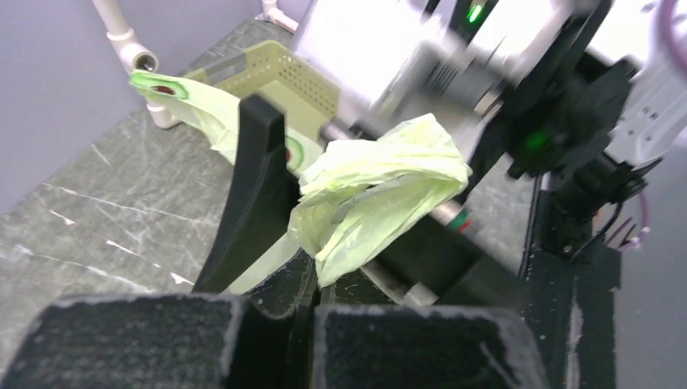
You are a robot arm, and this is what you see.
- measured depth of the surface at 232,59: 24.1 inches.
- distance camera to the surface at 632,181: 17.1 inches.
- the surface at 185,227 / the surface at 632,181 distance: 23.6 inches.
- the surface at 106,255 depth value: 18.6 inches.
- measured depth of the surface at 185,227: 19.9 inches.
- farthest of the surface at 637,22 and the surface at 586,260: The surface at 586,260.
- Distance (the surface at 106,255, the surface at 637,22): 23.6 inches.
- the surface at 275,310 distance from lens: 2.7 inches.
